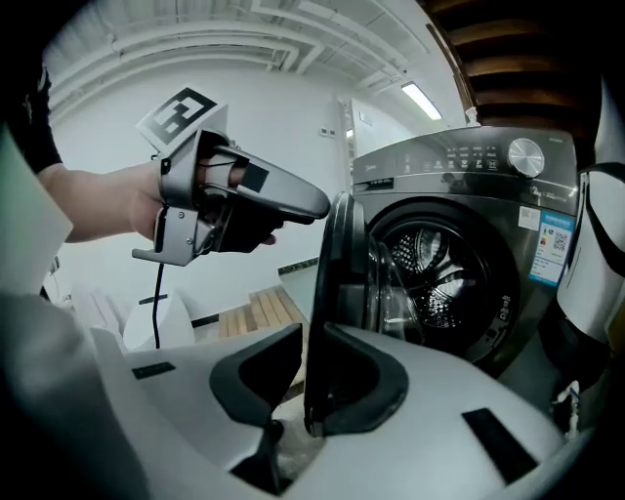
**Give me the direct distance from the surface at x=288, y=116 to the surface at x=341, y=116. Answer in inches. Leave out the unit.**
26.5

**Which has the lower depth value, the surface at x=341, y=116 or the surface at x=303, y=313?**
surface at x=303, y=313

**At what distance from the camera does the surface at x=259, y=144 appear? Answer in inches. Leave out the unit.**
44.3

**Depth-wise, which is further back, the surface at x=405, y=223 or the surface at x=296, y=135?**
surface at x=296, y=135

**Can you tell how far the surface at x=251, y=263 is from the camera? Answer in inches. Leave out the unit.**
52.1

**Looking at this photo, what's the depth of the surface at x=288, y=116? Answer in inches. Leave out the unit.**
45.1

